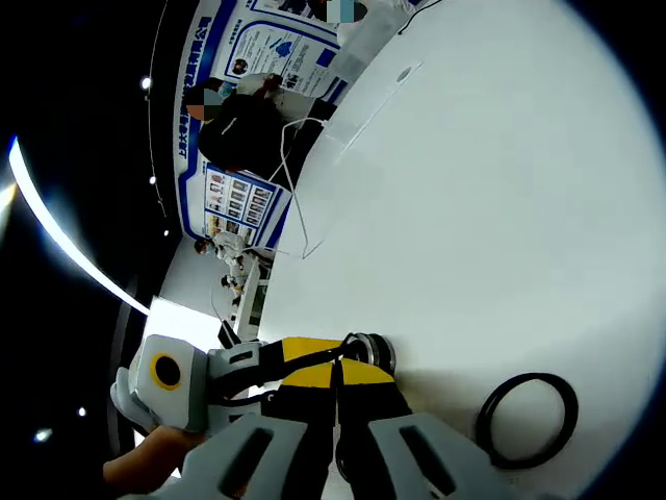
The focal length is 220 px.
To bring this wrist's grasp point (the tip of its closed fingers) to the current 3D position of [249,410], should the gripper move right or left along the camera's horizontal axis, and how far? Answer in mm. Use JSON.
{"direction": "left", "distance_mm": 67}

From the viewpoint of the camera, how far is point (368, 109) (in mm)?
382

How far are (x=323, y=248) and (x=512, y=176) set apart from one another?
0.915ft

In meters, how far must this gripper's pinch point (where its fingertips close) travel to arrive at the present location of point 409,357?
0.040

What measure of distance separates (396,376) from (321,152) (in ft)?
2.473

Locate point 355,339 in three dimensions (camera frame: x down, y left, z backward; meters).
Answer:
(0.055, -0.012, -0.143)

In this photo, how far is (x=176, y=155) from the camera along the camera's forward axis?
7.059ft

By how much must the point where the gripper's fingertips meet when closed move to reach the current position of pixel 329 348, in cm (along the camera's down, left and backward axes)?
(0.0, 1.0, -1.7)

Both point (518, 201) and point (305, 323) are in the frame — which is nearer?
point (518, 201)

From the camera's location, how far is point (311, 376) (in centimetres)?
8.6

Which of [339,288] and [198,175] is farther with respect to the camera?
[198,175]

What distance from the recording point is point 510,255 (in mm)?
82

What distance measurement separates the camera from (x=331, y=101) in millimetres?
1715

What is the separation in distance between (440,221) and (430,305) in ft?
0.184

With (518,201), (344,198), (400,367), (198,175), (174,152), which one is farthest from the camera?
(198,175)

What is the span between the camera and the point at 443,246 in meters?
0.126

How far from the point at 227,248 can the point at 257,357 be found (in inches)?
86.14

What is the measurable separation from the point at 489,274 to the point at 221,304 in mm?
4115

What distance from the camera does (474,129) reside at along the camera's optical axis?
0.393ft

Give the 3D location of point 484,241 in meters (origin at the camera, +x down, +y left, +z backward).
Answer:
(-0.009, -0.078, -0.099)

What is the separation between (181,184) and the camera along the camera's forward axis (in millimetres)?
2600

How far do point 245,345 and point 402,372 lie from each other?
0.126m

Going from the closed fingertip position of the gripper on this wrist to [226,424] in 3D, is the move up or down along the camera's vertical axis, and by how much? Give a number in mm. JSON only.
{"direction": "down", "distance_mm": 60}

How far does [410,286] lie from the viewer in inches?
5.58

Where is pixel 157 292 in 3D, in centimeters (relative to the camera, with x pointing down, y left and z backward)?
(63.9, 337.8, -309.8)

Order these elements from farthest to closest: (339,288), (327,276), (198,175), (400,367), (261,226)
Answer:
(261,226) > (198,175) > (327,276) > (339,288) > (400,367)

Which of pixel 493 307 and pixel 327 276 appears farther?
pixel 327 276
